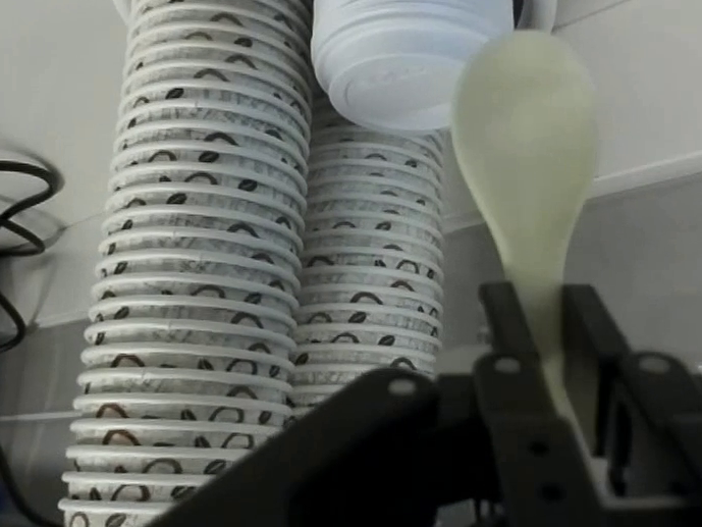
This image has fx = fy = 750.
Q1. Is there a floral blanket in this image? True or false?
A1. False.

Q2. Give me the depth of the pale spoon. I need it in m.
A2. 0.168m.

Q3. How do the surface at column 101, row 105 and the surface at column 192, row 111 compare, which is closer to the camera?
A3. The surface at column 192, row 111.

